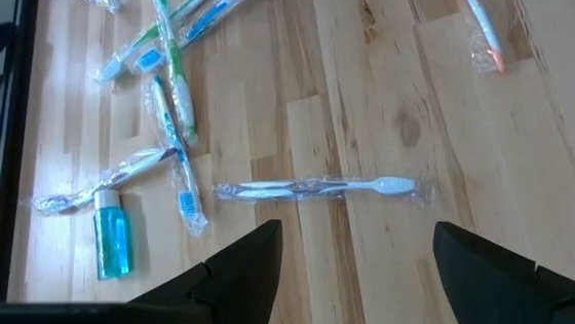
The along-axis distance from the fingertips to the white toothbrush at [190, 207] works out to 19 cm.
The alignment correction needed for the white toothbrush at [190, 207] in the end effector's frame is 14 cm left and 7 cm down.
